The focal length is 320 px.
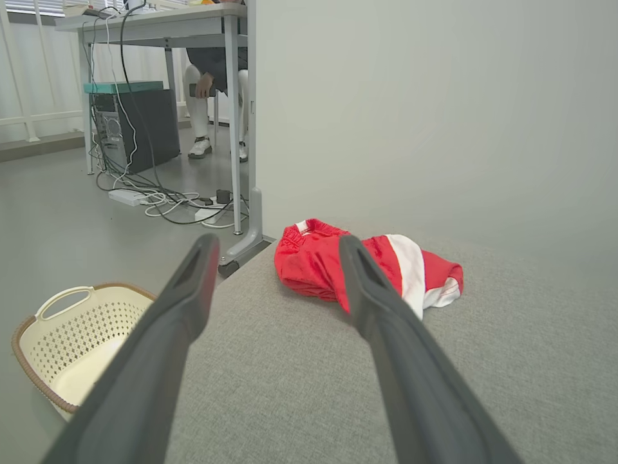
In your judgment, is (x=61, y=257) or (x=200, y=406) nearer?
(x=200, y=406)

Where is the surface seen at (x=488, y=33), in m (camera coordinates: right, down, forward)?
(0.348, -0.386, 0.606)

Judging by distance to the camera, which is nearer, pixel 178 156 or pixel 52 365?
pixel 52 365

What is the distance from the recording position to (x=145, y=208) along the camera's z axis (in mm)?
1459

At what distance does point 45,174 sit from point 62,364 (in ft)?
6.341

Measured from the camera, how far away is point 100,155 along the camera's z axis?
1809 mm

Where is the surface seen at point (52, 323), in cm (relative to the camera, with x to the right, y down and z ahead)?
(-52.6, 19.0, 60.4)

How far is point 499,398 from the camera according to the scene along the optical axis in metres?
0.245

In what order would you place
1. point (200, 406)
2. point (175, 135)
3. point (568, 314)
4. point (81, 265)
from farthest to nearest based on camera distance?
point (175, 135) → point (81, 265) → point (568, 314) → point (200, 406)

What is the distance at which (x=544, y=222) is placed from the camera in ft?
2.250

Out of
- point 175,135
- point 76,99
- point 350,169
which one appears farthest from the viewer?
point 76,99

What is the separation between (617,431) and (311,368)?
0.724 feet

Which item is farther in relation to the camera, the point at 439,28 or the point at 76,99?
the point at 76,99

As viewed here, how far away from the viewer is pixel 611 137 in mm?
583

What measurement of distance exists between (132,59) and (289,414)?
271.2 centimetres

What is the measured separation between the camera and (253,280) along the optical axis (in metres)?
0.391

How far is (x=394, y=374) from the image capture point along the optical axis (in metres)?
0.065

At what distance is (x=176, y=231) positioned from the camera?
50.38 inches

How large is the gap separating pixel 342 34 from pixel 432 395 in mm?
831

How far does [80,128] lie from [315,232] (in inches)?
120.03

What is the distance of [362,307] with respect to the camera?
0.082 metres

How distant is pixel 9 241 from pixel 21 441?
0.998 meters

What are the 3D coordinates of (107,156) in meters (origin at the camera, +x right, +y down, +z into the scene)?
(-1.207, -0.454, 1.789)
